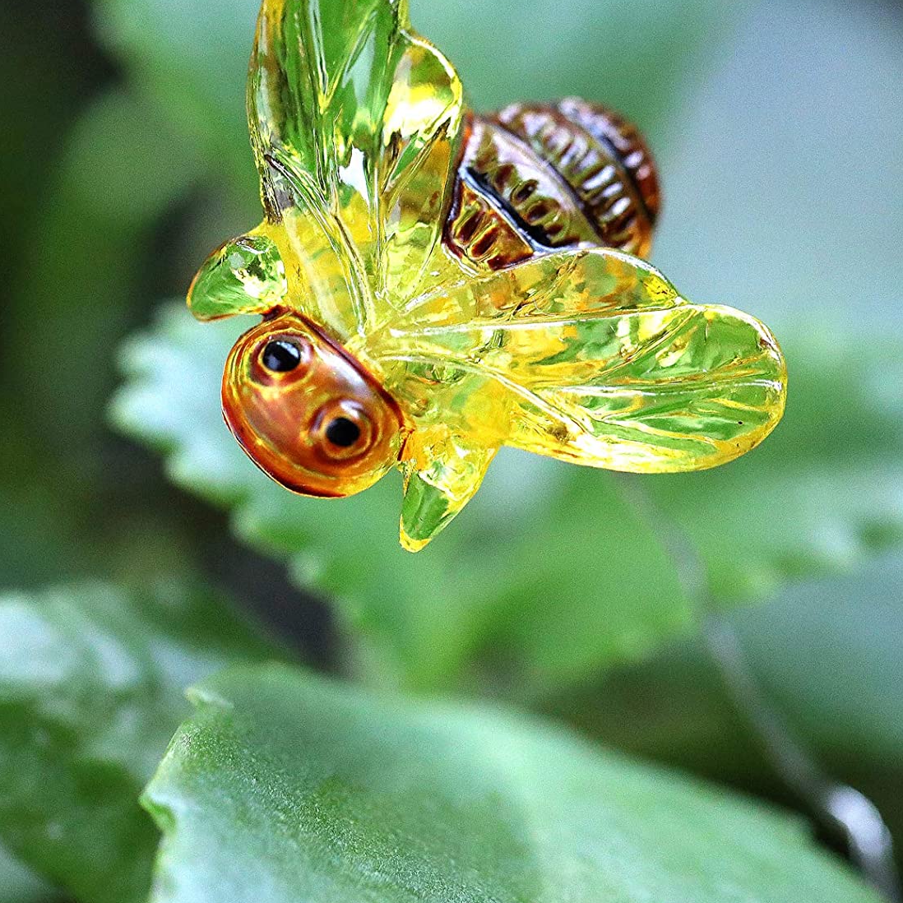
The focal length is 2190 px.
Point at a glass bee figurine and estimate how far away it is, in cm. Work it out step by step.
Position in the image: (450, 272)
Edge pixels: (252, 80), (683, 470)
Size in the image = √((683 - 252)² + (470 - 80)²) = 581 px
Physical size ≈ 2.2 cm
Depth = focal length × physical size / size in the image = 2190 × 2.2 / 581 = 8.3 cm
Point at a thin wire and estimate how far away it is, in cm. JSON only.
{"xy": [774, 726], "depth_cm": 12.3}
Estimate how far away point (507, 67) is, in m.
0.133
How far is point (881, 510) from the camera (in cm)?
11.3
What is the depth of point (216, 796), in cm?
7.4
